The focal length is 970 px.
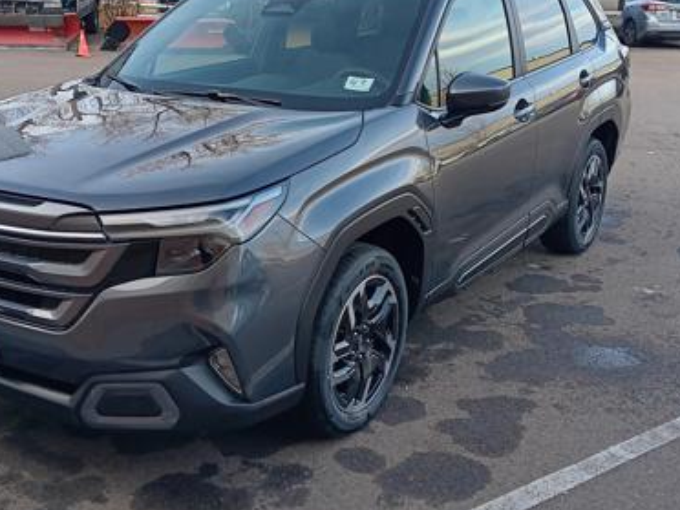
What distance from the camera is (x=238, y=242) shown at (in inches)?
121

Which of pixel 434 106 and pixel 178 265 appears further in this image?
pixel 434 106

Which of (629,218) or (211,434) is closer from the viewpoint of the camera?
(211,434)

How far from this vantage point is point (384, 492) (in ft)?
11.6

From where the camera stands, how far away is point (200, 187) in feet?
10.2

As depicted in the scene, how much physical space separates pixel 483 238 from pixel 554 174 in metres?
1.05

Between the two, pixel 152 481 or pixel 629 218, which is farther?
pixel 629 218

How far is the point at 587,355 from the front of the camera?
4.87 m

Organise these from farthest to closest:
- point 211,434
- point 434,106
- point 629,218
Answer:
1. point 629,218
2. point 434,106
3. point 211,434

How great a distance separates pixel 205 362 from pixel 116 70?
2178 mm

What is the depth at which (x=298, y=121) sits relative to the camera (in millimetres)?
3779

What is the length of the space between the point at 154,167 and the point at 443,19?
1786 millimetres

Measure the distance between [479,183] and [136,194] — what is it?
2.01m

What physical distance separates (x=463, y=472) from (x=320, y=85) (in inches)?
67.7

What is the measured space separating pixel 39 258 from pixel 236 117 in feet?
3.53

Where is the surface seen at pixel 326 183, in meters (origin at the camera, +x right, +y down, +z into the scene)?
(-0.05, -0.25, 3.46)

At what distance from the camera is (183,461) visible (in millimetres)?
3705

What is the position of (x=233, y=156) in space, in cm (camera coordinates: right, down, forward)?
(-37, -34, 334)

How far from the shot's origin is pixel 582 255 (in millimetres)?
6535

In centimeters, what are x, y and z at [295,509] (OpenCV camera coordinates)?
(-16, 88, 341)

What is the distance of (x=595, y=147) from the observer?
6339 millimetres

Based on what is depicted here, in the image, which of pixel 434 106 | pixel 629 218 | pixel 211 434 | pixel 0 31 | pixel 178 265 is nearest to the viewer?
pixel 178 265

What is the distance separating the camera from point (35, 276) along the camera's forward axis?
10.1ft
